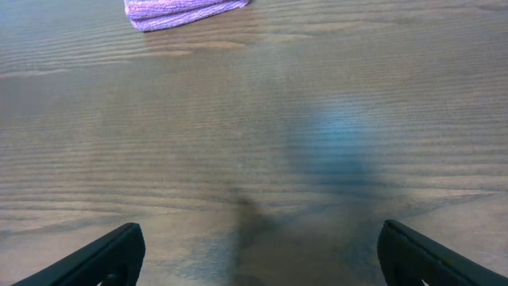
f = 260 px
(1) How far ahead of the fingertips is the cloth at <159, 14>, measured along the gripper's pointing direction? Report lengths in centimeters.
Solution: 26.6
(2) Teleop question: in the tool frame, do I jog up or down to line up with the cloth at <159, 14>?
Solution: up
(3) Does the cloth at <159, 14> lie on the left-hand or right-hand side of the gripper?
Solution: left
